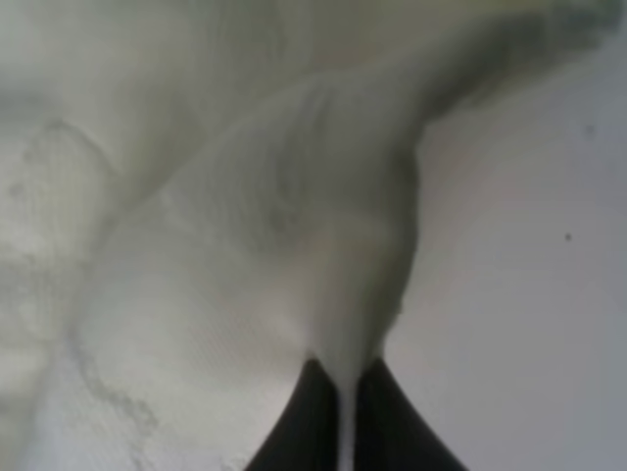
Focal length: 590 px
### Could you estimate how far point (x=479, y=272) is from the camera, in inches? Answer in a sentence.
Point (x=479, y=272) has a depth from the camera of 6in.

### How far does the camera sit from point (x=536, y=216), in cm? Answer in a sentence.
Along the camera's viewing axis, point (x=536, y=216) is 15cm out.

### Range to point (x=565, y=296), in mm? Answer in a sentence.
In camera coordinates, point (x=565, y=296) has a depth of 155mm.

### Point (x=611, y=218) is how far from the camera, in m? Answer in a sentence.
The estimated depth of point (x=611, y=218) from the camera is 0.15m.

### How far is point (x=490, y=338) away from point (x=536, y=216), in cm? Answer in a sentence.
Point (x=490, y=338) and point (x=536, y=216) are 3cm apart.

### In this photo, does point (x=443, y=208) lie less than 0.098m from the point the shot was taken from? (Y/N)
N

